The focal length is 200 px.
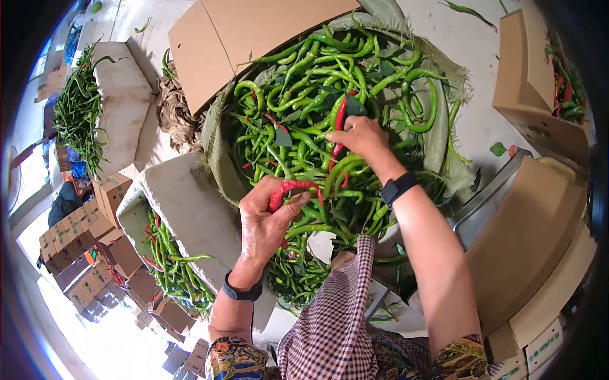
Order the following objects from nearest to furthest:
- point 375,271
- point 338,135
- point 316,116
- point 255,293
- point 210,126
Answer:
point 255,293, point 338,135, point 210,126, point 316,116, point 375,271

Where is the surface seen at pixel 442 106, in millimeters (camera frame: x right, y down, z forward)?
(297, -188, 312)

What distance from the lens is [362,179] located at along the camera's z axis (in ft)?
1.28

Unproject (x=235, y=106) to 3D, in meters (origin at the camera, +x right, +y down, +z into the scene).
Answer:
(-0.176, -0.219, 0.436)

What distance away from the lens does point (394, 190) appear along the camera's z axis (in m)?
0.25

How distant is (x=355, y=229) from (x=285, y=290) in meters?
0.38

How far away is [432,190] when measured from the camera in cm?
42.9

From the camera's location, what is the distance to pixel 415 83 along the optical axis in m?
0.33

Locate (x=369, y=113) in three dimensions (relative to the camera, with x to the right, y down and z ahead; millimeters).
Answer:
(136, -170, 372)

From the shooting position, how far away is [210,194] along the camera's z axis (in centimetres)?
50.4

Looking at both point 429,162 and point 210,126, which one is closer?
point 429,162

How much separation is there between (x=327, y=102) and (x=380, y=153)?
7.26 inches

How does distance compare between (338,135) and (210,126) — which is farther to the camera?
(210,126)

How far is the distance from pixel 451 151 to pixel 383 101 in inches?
8.38

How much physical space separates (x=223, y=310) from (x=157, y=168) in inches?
16.32

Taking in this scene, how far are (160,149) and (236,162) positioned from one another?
418 millimetres

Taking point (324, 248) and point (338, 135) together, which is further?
point (324, 248)

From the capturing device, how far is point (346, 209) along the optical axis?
0.43m

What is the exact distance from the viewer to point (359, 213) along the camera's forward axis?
0.44 metres

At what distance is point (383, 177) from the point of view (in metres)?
0.26

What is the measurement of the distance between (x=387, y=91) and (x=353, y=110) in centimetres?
11.8

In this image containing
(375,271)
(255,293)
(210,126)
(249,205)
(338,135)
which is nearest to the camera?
(249,205)

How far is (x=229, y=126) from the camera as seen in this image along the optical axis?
476mm
